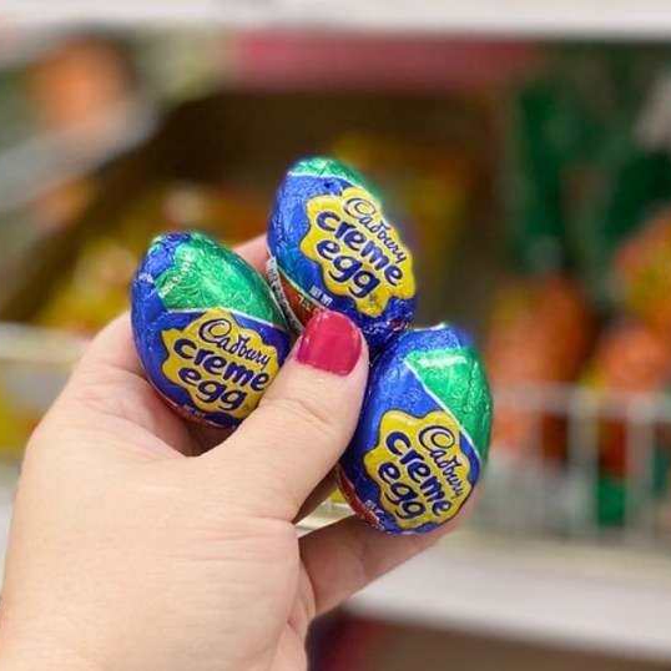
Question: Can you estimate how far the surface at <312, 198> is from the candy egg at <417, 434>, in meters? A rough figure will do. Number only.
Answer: 0.07

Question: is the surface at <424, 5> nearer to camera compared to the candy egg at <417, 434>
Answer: No.

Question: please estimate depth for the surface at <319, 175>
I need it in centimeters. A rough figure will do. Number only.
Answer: 42

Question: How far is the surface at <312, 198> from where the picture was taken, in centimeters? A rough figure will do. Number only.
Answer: 41

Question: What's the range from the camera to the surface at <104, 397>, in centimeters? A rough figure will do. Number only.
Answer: 43

